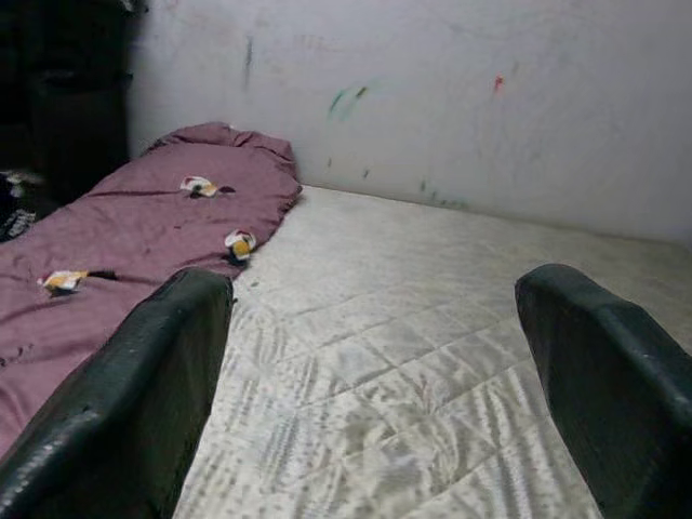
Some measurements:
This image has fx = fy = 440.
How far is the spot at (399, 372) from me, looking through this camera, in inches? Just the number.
26.0
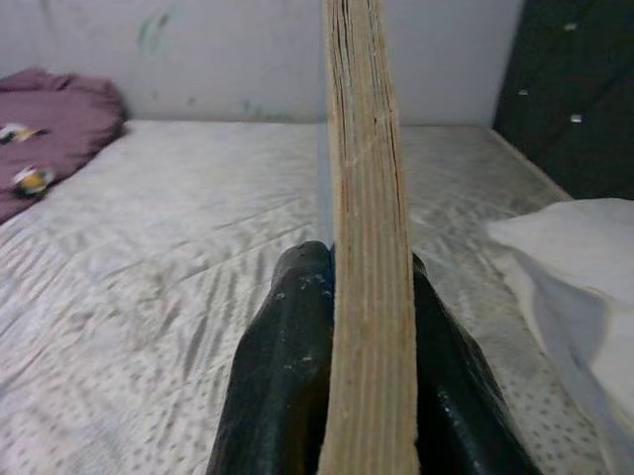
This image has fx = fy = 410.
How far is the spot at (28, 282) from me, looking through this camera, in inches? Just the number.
25.5
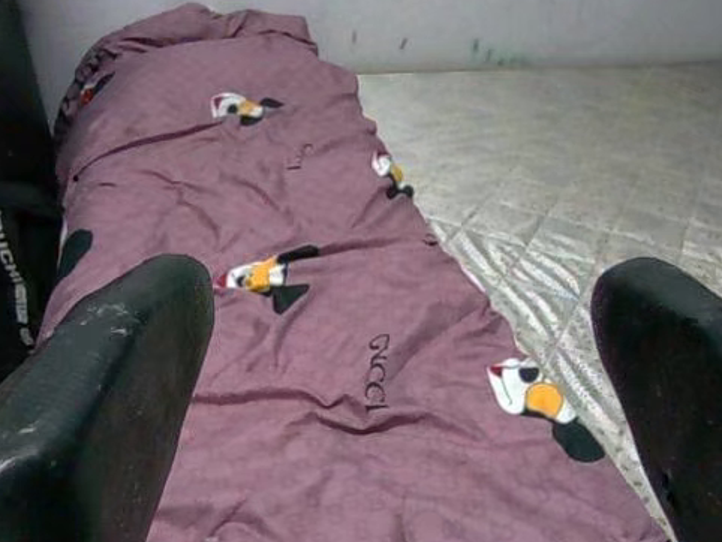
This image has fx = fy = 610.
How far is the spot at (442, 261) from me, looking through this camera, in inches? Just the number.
28.3
